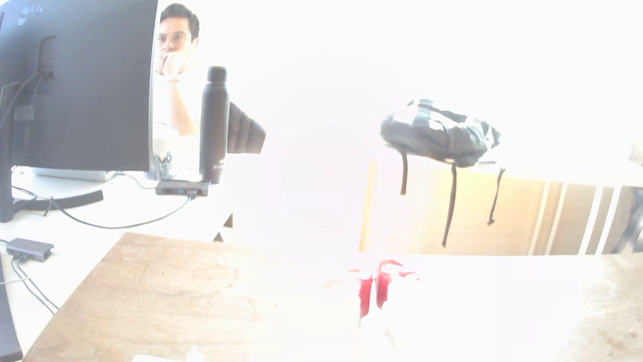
Prompt: What depth would a depth sensor at the camera report for the spot at pixel (x=80, y=86)? Give it in centimeters. Reply in plain English.
Response: Looking through the camera, the spot at pixel (x=80, y=86) is about 50.8 cm away.

Prompt: For this image, determine the depth of the spot at pixel (x=66, y=133). Give it in centimeters. Reply in plain English.
Response: The z-distance from the camera to the spot at pixel (x=66, y=133) is 53.3 cm.

Prompt: What's the depth of the spot at pixel (x=72, y=111) in this frame? Give it in centimeters. Reply in plain English.
Response: The distance from the camera to the spot at pixel (x=72, y=111) is 52.1 cm.

Prompt: What's the range from the camera to the spot at pixel (x=82, y=148)? Give it in centimeters. Reply in plain English.
Response: The estimated depth of the spot at pixel (x=82, y=148) from the camera is 54.5 cm.

Prompt: Please tell me the depth of the spot at pixel (x=81, y=28) as seen from the camera. Give it in centimeters. Reply in plain English.
Response: The camera is separated from the spot at pixel (x=81, y=28) by 47.3 cm.

Prompt: I'm checking: the spot at pixel (x=98, y=115) further than 40 cm from the camera? Answer yes or no.
Response: Yes.

Prompt: Estimate the distance between the camera and the spot at pixel (x=58, y=90). Give it in centimeters. Reply in plain English.
Response: In camera coordinates, the spot at pixel (x=58, y=90) has a depth of 50.5 cm.

